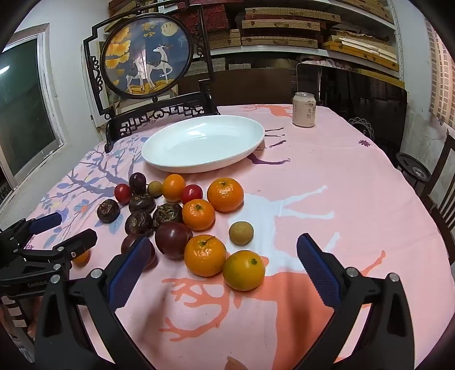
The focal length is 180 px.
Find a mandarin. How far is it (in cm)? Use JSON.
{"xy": [225, 193], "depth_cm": 20.6}
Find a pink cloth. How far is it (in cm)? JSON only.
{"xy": [323, 180], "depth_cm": 23.9}
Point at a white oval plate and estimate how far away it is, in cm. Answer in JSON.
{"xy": [206, 143], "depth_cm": 37.9}
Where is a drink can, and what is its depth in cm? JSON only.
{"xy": [304, 109], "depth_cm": 39.1}
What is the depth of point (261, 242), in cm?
17.8
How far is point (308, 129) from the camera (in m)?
0.403
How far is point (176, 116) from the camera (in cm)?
60.4
